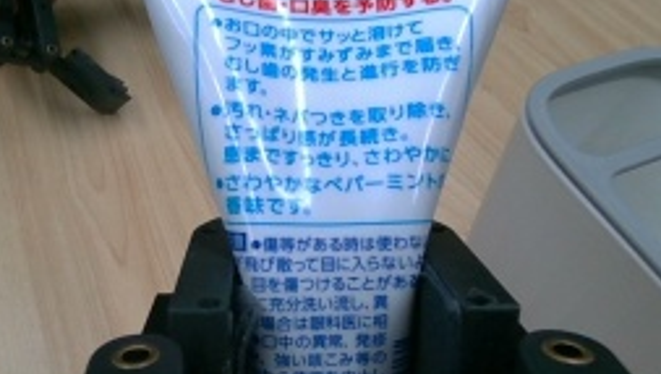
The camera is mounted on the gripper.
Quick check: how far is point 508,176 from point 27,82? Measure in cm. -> around 29.0 centimeters
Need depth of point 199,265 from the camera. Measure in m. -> around 0.082 meters
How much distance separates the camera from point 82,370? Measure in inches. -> around 9.0 inches
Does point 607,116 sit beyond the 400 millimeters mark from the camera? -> nope
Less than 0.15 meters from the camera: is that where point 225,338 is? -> yep
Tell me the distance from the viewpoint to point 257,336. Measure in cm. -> around 8.3 centimeters
